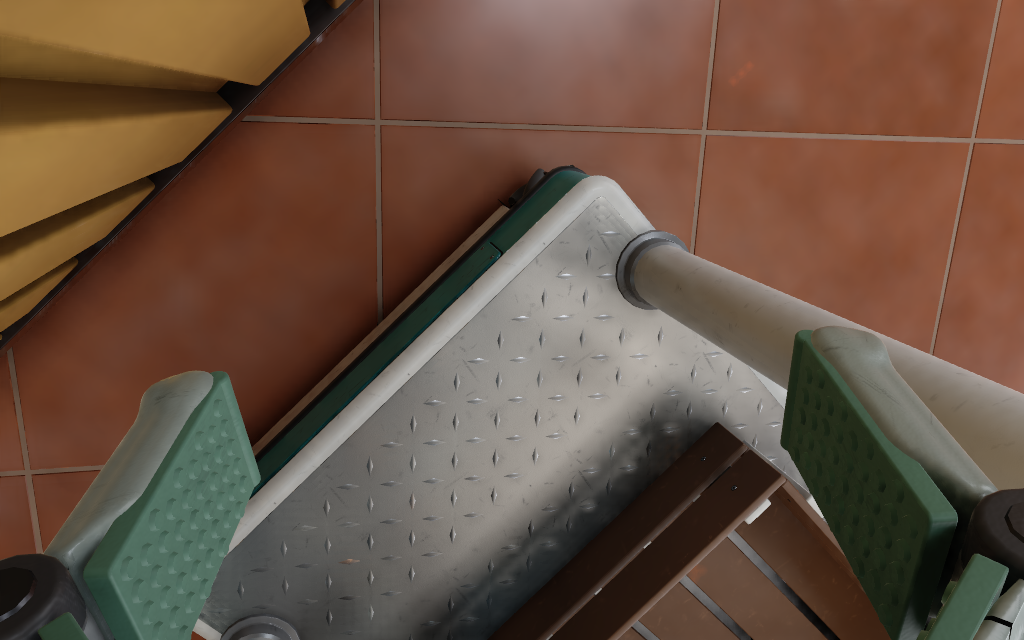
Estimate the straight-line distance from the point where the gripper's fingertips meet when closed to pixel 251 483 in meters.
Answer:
0.05

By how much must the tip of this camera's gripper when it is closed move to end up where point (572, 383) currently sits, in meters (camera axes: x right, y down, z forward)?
(0.057, 0.046, 0.589)

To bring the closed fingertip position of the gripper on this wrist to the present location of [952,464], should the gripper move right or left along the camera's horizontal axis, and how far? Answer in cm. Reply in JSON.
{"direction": "right", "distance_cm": 5.6}

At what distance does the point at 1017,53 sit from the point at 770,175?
382 millimetres

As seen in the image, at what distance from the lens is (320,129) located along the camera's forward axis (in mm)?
837

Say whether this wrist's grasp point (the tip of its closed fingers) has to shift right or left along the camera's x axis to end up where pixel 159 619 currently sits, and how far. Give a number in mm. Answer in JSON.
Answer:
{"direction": "left", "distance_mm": 49}

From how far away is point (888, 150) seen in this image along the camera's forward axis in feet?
3.30

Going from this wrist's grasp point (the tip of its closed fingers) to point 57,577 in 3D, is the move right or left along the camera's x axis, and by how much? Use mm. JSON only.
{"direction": "left", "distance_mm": 55}

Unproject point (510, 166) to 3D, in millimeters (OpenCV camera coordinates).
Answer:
(-2, -182, 896)

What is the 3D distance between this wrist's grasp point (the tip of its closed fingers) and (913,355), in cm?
32.5

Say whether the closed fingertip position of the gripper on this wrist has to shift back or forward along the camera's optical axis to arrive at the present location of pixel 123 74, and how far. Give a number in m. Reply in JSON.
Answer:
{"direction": "forward", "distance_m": 0.237}

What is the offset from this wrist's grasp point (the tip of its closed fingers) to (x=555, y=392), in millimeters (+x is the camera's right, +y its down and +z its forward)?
(41, 54, 587)

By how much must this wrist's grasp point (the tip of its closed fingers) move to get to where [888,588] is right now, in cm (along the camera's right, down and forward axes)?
(5.0, 2.1, -3.5)

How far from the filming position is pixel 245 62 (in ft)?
1.64

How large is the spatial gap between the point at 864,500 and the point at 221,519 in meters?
0.10

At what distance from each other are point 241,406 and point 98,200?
1.276 feet

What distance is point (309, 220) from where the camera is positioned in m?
0.86

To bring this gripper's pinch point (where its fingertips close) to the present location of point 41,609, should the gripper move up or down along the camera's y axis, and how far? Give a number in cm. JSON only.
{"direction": "down", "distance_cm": 1.8}

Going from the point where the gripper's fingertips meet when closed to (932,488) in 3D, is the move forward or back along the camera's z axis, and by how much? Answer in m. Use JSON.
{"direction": "back", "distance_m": 0.041}

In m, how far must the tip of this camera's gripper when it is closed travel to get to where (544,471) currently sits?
0.62
